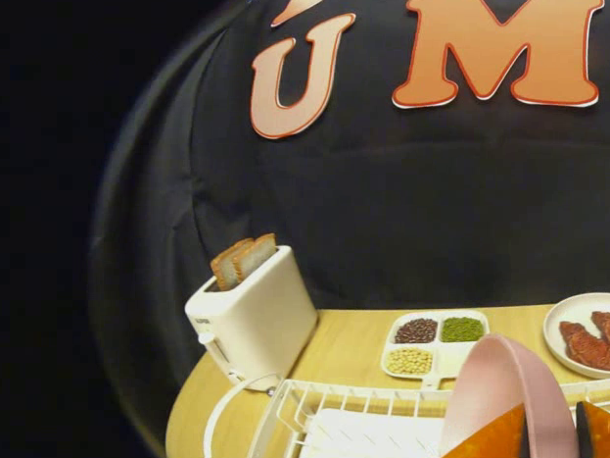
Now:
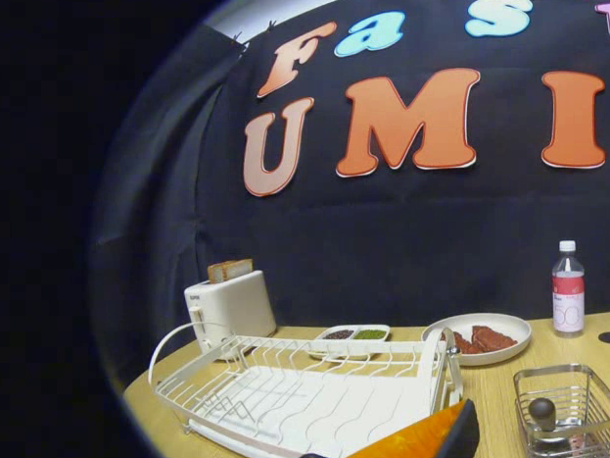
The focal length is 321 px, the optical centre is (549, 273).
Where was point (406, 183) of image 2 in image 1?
[499, 120]
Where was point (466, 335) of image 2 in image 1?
[590, 328]
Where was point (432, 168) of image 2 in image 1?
[538, 103]
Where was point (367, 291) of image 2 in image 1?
[438, 257]
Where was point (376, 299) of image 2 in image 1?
[444, 265]
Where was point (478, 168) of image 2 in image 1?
[598, 110]
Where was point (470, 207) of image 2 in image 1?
[586, 159]
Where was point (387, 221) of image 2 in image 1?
[470, 168]
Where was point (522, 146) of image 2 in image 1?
out of view
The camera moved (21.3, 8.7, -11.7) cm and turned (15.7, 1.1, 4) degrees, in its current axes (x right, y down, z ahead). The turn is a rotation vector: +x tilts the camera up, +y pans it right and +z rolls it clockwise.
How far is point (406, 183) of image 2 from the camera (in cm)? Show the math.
Match in image 1: (499, 120)
Lens distortion: too large to triangulate
Depth ≈ 63.9 cm
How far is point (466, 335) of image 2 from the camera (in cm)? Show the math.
Match in image 1: (590, 328)
Lens distortion: too large to triangulate
Depth ≈ 56.4 cm
